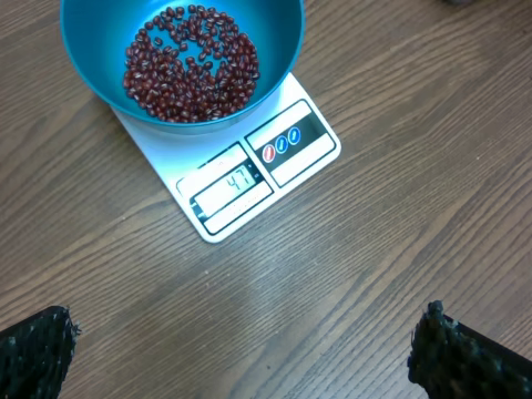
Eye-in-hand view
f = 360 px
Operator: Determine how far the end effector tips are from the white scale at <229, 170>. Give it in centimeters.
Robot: 22.7 cm
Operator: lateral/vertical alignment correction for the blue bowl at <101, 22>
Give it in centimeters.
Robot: Left: 11.5 cm / up: 7.4 cm
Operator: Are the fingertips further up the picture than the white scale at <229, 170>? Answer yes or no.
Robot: No
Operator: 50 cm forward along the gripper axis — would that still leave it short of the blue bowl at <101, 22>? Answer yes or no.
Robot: No
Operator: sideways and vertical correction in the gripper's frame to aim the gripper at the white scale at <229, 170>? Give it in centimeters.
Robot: Left: 1.7 cm / down: 4.2 cm
